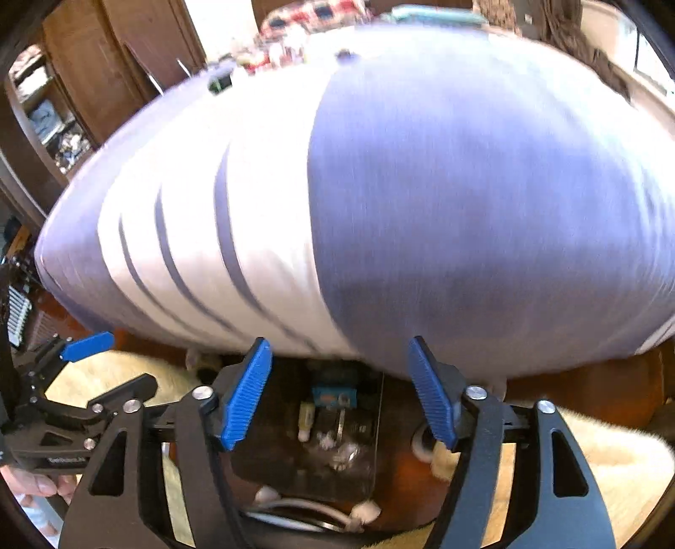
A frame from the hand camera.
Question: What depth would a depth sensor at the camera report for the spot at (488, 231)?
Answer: 9.5 cm

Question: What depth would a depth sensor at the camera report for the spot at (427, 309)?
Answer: 11.9 cm

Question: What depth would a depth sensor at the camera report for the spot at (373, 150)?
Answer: 10.1 cm

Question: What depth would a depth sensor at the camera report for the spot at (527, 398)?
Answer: 34.8 cm

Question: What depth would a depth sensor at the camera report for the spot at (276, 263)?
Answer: 12.2 cm

